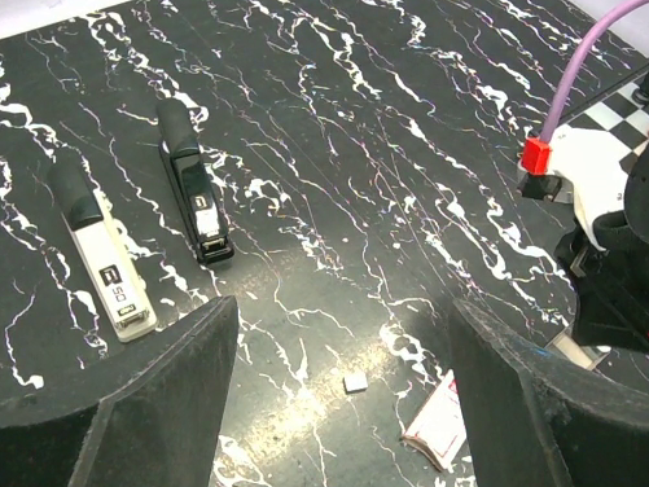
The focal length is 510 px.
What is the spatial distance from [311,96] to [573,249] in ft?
1.145

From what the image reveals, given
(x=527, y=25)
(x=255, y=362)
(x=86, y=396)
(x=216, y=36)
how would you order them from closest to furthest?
(x=86, y=396), (x=255, y=362), (x=216, y=36), (x=527, y=25)

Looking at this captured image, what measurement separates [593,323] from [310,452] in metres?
0.234

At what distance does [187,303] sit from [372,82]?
0.337 meters

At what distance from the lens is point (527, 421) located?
83 mm

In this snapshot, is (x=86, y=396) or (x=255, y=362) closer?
(x=86, y=396)

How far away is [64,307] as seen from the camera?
16.43 inches

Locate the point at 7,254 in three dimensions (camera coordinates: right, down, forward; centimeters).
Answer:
(-26.8, 0.9, 43.7)

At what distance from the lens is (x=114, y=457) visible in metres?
0.072

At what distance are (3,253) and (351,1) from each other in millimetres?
508

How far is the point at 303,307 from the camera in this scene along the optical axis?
1.438 feet

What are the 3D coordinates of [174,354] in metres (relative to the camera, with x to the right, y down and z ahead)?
(-0.029, 0.021, 0.099)

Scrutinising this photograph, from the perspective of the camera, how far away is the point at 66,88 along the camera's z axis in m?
0.540

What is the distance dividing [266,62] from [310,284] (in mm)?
288

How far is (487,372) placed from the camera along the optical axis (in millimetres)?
106

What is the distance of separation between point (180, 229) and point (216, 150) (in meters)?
0.099

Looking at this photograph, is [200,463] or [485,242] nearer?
[200,463]

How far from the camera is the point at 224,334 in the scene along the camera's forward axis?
0.135 meters

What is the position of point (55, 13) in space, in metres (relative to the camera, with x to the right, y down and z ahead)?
(-0.308, -0.263, 0.591)

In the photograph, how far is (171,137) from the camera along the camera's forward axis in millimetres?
448

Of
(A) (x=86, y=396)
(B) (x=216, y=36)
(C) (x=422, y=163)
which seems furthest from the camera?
(B) (x=216, y=36)

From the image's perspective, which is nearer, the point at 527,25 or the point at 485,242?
the point at 485,242

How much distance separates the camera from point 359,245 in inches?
18.78
